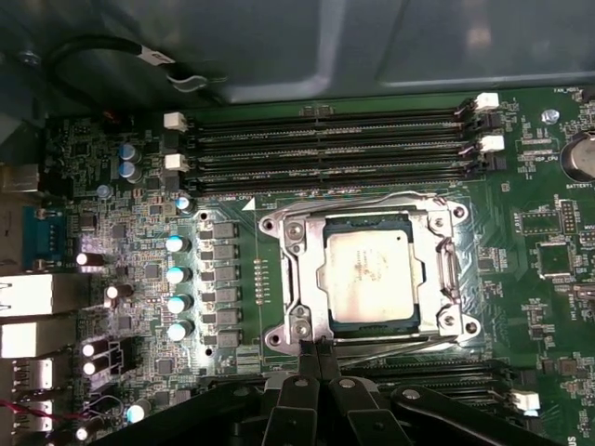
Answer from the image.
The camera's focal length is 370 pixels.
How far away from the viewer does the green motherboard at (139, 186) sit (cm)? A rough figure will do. 19
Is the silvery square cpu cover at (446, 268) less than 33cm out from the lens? yes
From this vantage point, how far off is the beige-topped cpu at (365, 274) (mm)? 171
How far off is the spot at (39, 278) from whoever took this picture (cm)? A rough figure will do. 15
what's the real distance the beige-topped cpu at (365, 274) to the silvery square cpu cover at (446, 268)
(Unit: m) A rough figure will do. 0.04
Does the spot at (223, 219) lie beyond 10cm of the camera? yes
